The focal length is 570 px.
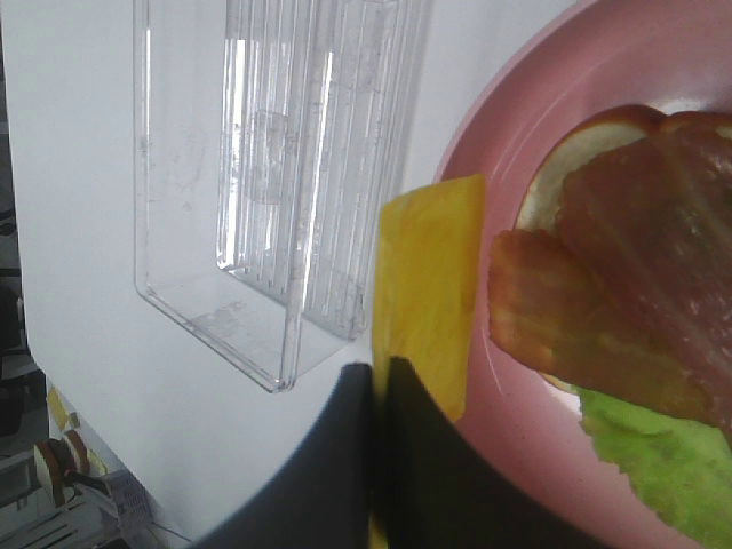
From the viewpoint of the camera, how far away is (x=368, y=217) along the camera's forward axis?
0.270 m

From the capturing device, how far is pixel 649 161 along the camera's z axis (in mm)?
159

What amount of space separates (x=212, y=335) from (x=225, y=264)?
6.9 centimetres

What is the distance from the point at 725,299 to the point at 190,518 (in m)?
0.439

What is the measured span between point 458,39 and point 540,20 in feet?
0.110

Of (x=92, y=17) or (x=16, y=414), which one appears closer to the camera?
(x=92, y=17)

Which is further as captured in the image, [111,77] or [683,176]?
[111,77]

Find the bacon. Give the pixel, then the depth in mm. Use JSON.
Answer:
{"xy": [618, 286], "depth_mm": 167}

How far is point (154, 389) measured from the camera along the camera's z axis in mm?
459

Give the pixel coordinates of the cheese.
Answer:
(429, 297)

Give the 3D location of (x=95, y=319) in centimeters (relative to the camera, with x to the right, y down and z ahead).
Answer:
(-24.0, 5.9, 51.2)

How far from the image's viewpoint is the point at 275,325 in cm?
31.8

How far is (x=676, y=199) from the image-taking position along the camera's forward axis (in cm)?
15.4

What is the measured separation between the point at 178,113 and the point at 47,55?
0.204 metres

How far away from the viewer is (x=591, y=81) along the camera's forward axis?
182 millimetres

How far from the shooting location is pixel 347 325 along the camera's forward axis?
0.959ft

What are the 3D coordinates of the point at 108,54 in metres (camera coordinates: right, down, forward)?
(-0.182, -0.141, 0.409)

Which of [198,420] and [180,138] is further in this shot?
[198,420]

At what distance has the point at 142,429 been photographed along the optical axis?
1.613 ft
